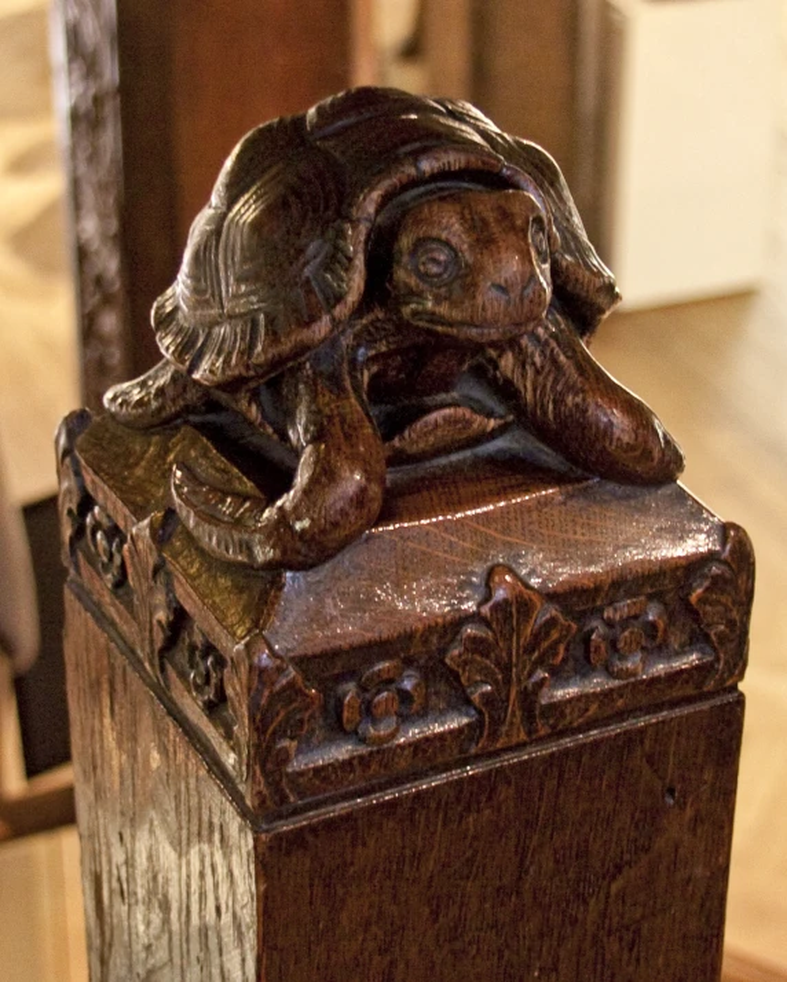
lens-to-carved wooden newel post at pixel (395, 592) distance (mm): 617
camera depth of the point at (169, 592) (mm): 641
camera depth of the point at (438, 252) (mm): 612
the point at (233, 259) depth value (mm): 628
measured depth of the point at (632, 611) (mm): 645
